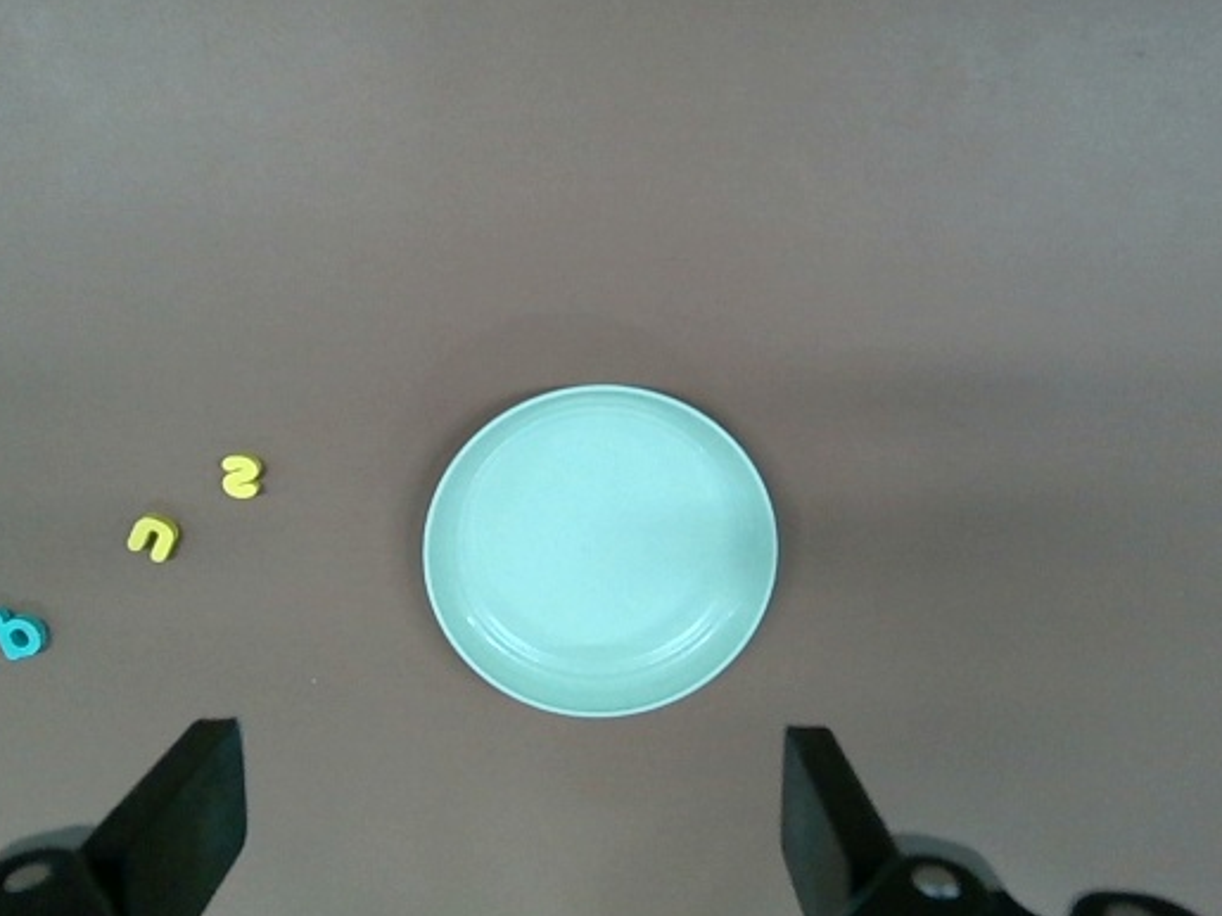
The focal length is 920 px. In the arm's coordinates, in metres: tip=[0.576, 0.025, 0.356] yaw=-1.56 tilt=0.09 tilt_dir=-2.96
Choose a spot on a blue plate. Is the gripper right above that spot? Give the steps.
Blue plate: at (601, 532)
Going straight down, the gripper lands at: (545, 395)
Offset right in the picture: about 0.030 m
Offset up in the picture: about -0.085 m
Picture right, in the arm's axes = (cos(yaw), sin(yaw)) = (cos(-1.56), sin(-1.56)) = (0.011, -1.000)
Picture up, in the arm's axes = (-sin(yaw), cos(yaw)) = (1.000, 0.011)
Move = offset right * picture right + offset up * picture up = 0.030 * (0.011, -1.000) + (-0.085) * (1.000, 0.011) = (-0.085, -0.031) m
Goal = tip + move = (0.576, 0.025) + (-0.085, -0.031) = (0.491, -0.006) m
Length of the move = sqrt((-0.085)^2 + (-0.031)^2) = 0.090 m
Lined up (within 0.02 m)? 0.090 >= 0.02, so no
